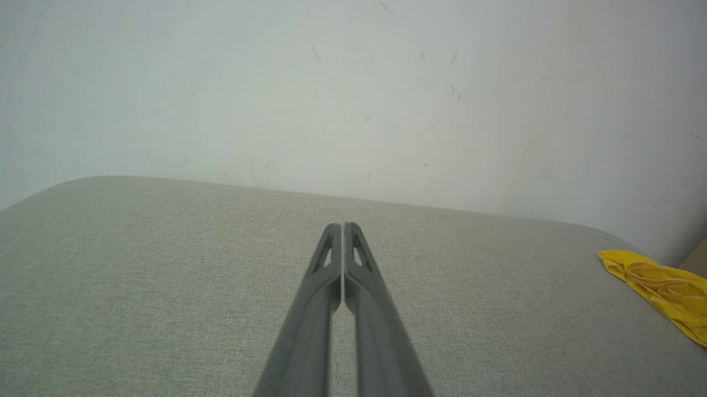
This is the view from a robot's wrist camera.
* **depth to point (142, 80):** 20 in
* **point (123, 157) z distance from camera:** 23 in
* **lens-to-point (503, 204) distance:** 27 in
* **distance point (503, 204) to point (629, 49):** 16 in
* **point (623, 29) distance from viewpoint:** 20 in
* **point (53, 159) depth:** 23 in
* **Distance (point (53, 159), point (500, 52)):** 38 in
* **point (623, 29) → point (123, 157) length:** 43 in
